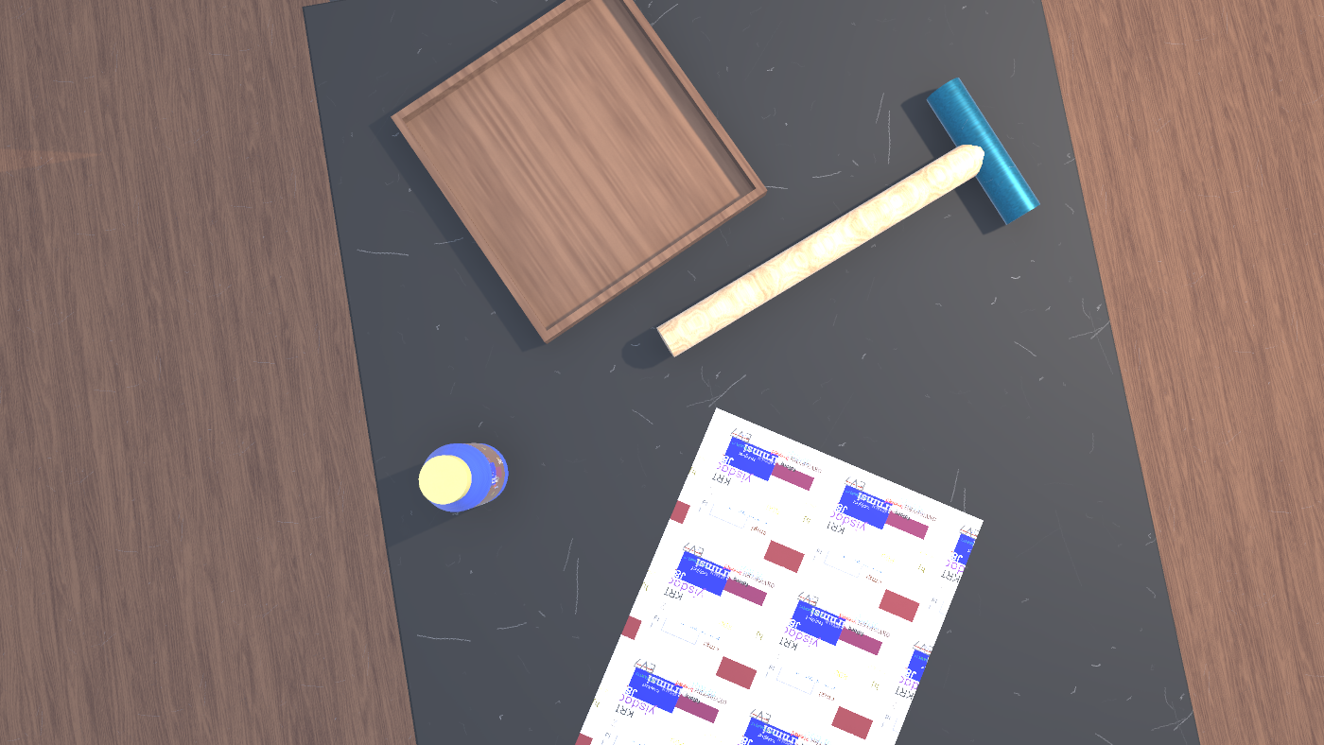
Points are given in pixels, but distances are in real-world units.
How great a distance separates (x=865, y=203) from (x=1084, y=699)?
1.275 ft

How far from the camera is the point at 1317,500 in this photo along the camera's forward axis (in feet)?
4.39

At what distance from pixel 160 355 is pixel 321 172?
0.35m

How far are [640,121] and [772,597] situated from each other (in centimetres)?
36.3

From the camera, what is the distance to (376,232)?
704 millimetres

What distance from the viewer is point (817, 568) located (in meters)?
0.69

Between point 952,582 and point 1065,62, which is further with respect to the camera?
point 1065,62

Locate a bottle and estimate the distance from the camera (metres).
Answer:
(462, 476), 0.582 metres

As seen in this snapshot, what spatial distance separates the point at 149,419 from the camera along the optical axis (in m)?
1.35

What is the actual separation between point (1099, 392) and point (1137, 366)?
752 mm

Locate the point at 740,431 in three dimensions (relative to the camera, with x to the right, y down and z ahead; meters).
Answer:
(0.057, 0.043, 0.692)

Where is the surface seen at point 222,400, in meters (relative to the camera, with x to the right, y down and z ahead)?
(-0.628, 0.040, 1.354)

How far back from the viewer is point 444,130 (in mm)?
706

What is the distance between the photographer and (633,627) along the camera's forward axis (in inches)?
26.87

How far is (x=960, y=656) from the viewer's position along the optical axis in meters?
0.68

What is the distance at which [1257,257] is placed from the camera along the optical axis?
136.5cm
